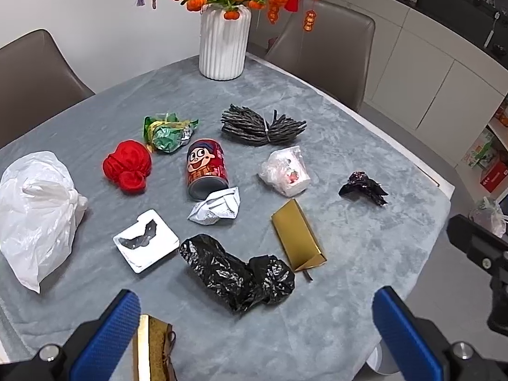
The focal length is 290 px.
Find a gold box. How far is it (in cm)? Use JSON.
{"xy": [302, 248], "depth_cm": 40.1}
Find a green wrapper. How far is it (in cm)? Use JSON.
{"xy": [166, 134], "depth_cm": 47.6}
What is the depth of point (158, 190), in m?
0.464
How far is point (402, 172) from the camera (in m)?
0.578
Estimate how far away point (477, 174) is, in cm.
180.2
